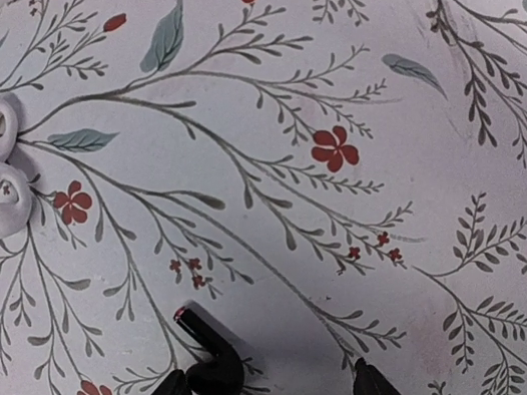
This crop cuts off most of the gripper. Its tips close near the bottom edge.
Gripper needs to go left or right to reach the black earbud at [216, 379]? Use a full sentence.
Relative to the end effector, the black earbud at [216, 379] falls on the left.
